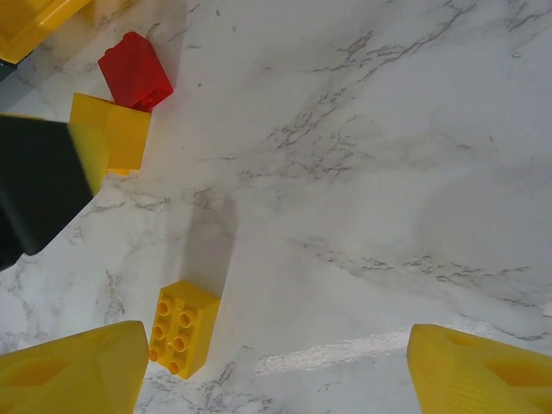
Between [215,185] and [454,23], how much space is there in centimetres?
14.4

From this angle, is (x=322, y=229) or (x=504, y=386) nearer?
(x=504, y=386)

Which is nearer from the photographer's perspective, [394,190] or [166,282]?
[394,190]

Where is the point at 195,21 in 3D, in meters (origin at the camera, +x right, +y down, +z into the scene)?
(-0.047, -0.111, 0.199)

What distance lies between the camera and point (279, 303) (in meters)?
0.193

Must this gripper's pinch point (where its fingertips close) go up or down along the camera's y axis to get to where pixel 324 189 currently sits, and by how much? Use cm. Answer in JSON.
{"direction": "up", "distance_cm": 4.7}

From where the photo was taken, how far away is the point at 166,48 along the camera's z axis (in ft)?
0.685

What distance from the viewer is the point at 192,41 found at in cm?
20.1

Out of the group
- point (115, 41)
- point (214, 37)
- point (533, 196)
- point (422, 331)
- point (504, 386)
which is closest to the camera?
point (504, 386)

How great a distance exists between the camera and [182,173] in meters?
0.212

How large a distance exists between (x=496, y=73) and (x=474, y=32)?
0.020m

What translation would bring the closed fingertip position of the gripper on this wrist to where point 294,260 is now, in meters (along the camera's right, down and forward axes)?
(0.010, -0.008, 0.094)

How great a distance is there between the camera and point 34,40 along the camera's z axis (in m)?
0.211

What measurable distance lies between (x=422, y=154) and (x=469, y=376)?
11.3 centimetres

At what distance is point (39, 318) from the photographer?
0.926 feet

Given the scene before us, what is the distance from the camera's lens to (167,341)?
0.666 feet

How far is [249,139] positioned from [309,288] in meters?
0.089

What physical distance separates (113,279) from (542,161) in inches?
10.26

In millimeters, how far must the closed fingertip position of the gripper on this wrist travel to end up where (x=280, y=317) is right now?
104

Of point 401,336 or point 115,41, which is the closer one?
point 401,336

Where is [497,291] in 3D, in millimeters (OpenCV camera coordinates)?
(99, 37, 150)

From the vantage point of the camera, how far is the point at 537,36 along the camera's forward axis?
0.137 m

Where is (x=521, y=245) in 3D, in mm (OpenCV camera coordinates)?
(106, 15, 145)

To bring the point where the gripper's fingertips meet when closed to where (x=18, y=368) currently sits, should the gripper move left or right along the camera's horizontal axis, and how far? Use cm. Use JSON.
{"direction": "left", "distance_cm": 5.3}

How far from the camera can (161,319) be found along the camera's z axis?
203 millimetres

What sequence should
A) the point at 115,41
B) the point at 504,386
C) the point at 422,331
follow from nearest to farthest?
the point at 504,386 < the point at 422,331 < the point at 115,41
